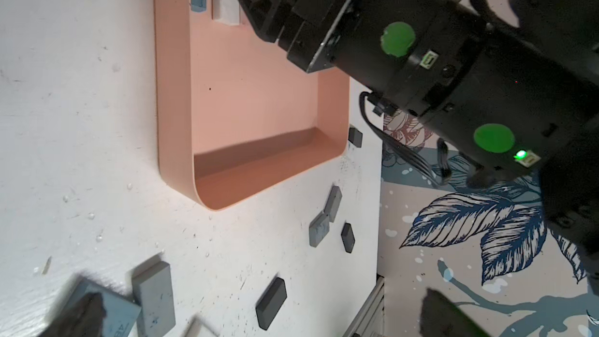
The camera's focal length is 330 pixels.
The displacement from the fingertips to the blue eraser at column 122, row 311 in the end-effector frame is 83 mm to the left, 96 mm down and 64 mm forward.
The dark grey eraser at column 273, row 299 has a depth from the camera of 346 mm.
Compared with the fingertips, the dark grey eraser at column 273, row 299 sits off to the side by 14 mm to the right.
